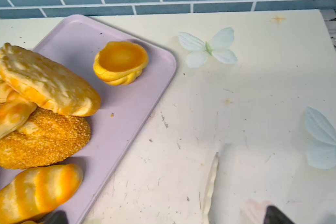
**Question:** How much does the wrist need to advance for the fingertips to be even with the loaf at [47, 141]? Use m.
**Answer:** Around 0.176 m.

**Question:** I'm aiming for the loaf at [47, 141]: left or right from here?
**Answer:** Left.

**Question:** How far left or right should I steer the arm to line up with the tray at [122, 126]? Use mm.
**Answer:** 59 mm left.

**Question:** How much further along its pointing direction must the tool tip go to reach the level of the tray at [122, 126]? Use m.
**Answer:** Around 0.222 m.

